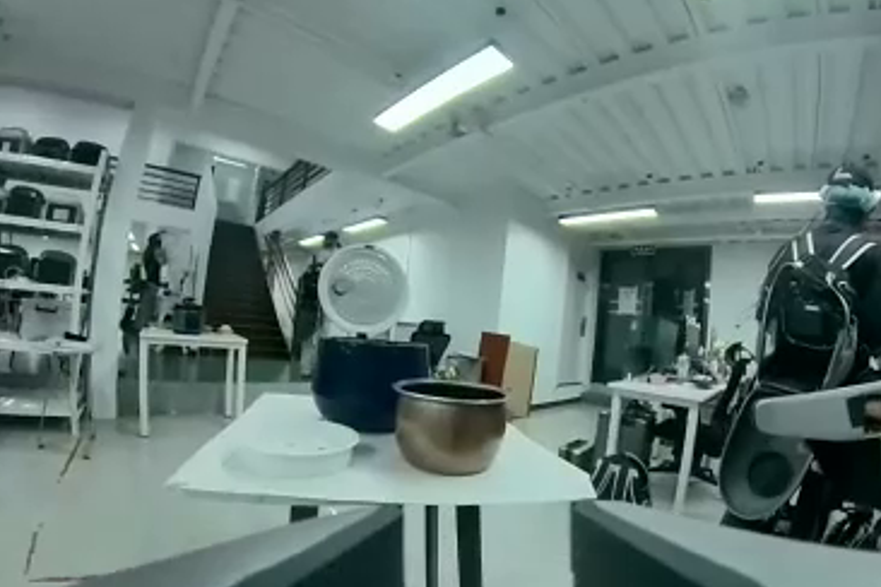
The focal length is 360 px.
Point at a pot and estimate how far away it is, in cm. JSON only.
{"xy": [451, 427], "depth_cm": 58.8}
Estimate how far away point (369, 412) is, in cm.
76.8
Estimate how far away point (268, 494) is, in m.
0.44
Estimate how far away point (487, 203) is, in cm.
442.1
